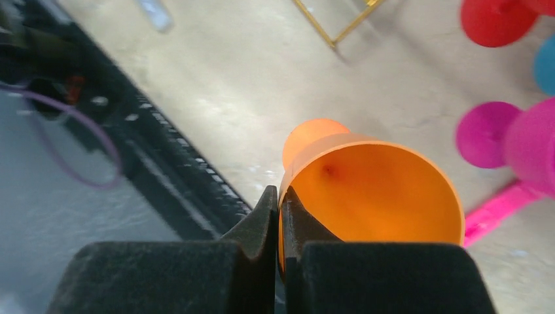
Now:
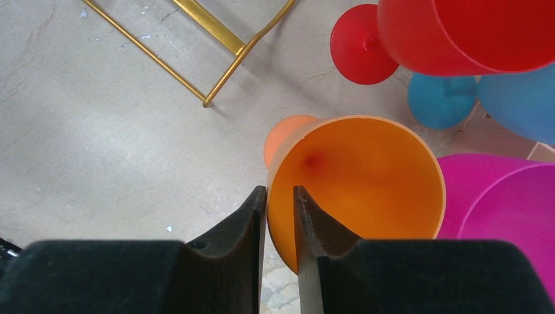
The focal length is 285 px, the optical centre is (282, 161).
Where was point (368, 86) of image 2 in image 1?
[492, 48]
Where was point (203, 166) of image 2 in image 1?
[326, 100]
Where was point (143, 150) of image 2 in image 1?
[284, 79]
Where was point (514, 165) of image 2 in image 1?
out of view
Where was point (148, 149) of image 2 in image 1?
[288, 80]
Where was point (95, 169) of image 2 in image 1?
[247, 89]
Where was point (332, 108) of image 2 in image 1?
[449, 66]
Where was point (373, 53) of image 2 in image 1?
[503, 17]
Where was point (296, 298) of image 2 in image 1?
hidden
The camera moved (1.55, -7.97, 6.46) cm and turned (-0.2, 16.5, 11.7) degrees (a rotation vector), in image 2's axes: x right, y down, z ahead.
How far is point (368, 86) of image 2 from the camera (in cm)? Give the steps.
Match in image 1: (492, 48)
Lens distortion: small
With the camera's turn undone = (492, 48) rotated by (0.2, -16.5, -11.7) degrees = (364, 35)
Disparity in y = 35 - 86 = -51 px
Pixels from centre = 35 - 161 = -126 px
Depth = (focal length · move down - pixels from centre · move ahead) / disparity = (285 · (-7.97) - (-126) · 6.46) / (-51) = (-2271.45 - (-813.96)) / (-51) = -1457.49 / (-51) = 28.6 cm
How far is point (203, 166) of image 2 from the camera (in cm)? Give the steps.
Match in image 1: (326, 100)
Lens distortion: small
With the camera's turn undone = (326, 100) rotated by (0.2, -16.5, -11.7) degrees = (230, 99)
Disparity in y = 99 - 166 = -67 px
Pixels from centre = 99 - 161 = -62 px
Depth = (focal length · move down - pixels from centre · move ahead) / disparity = (285 · (-7.97) - (-62) · 6.46) / (-67) = (-2271.45 - (-400.52)) / (-67) = -1870.93 / (-67) = 27.9 cm
